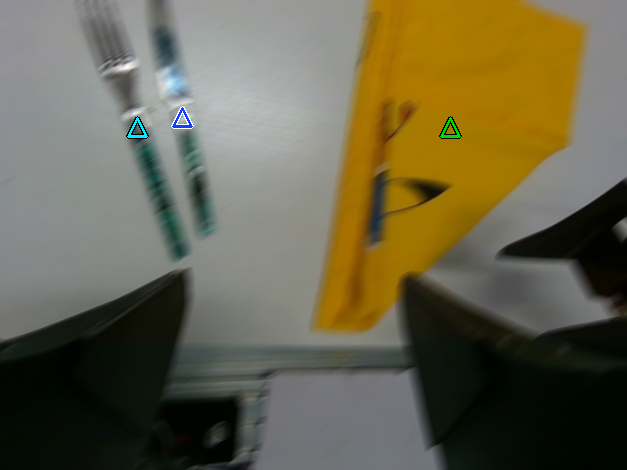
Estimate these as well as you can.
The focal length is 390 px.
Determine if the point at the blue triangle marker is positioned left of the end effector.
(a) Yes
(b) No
(a) Yes
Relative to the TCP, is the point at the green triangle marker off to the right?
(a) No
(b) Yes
(b) Yes
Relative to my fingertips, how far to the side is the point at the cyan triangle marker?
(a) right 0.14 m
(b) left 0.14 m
(b) left 0.14 m
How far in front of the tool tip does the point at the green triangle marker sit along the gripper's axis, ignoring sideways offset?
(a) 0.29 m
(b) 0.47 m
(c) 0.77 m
(a) 0.29 m
